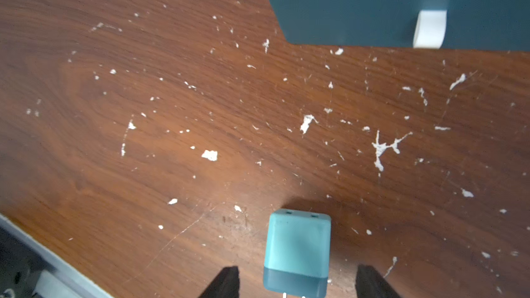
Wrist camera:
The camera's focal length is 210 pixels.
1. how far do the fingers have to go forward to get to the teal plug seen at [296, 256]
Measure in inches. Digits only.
1.1
